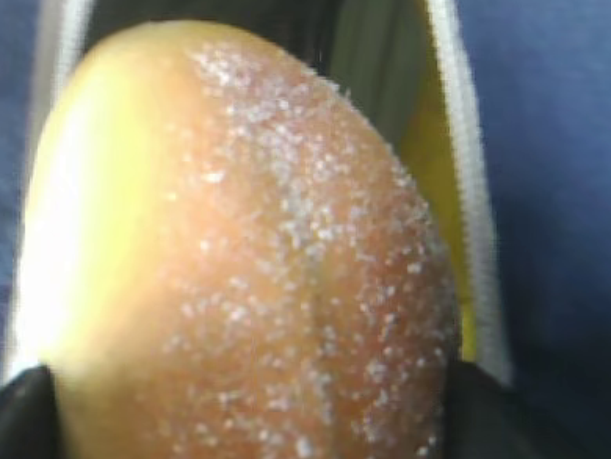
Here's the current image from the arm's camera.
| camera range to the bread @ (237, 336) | 95 millimetres |
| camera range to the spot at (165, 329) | 95 millimetres |
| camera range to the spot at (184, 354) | 95 millimetres |
